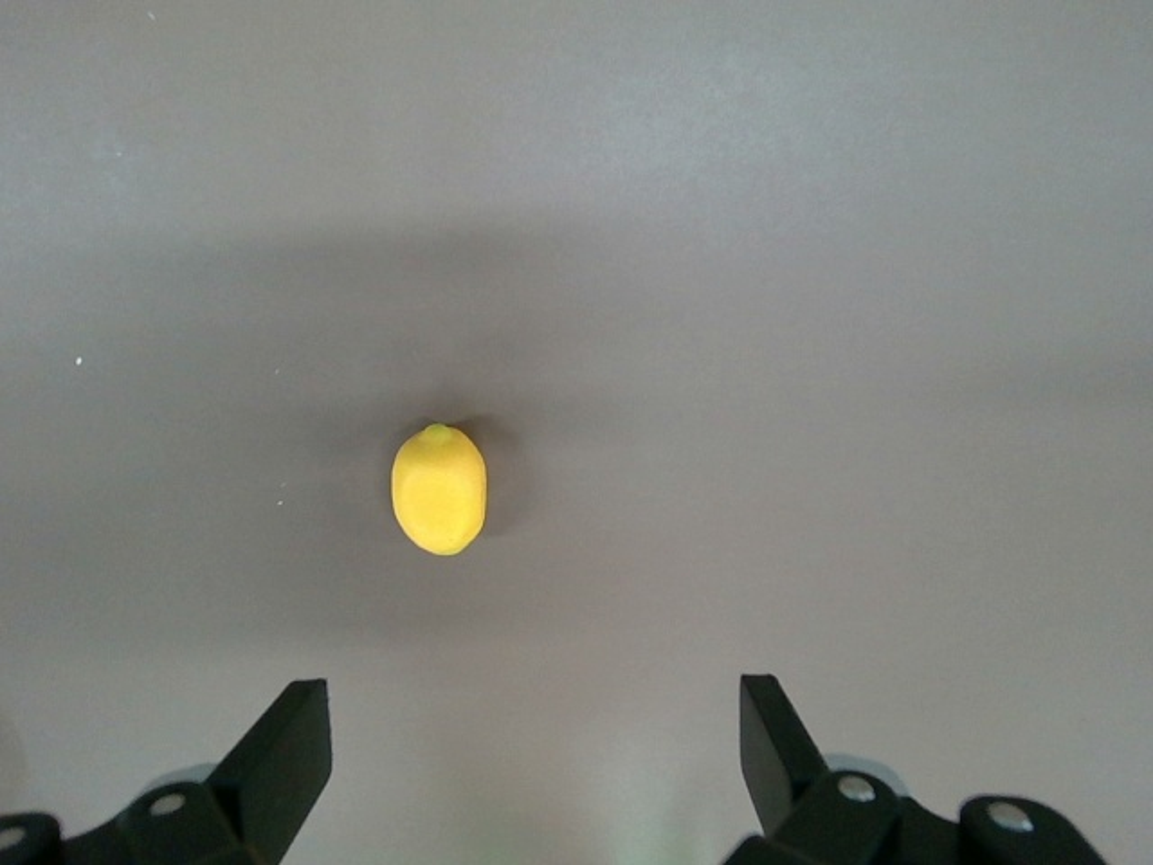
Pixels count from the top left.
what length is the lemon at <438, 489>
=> It measures roughly 88mm.
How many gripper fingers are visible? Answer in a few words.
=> Two fingers
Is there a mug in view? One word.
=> No
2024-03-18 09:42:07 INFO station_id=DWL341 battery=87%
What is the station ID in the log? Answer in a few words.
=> DWL341
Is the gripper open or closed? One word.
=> Open
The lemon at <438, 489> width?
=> About 61mm, judging by the image.
